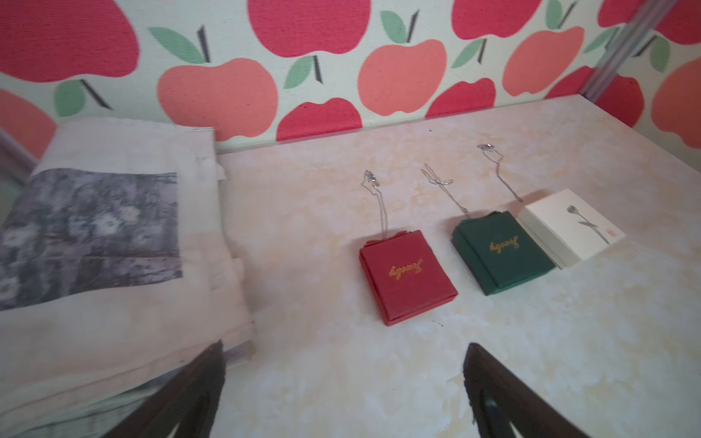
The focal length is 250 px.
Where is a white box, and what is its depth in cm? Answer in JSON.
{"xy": [570, 230], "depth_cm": 32.3}
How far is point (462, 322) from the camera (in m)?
0.287
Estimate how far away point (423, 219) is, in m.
0.373
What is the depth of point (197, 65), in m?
0.378
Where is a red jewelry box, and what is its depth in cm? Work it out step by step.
Pixel: (407, 279)
Endpoints: (370, 287), (437, 260)
Size in the image = √((437 − 370)² + (287 − 260)²) = 72 px
True size ≈ 8.5 cm
Depth = focal length × true size / size in the image = 250 × 8.5 / 72 = 29.5 cm
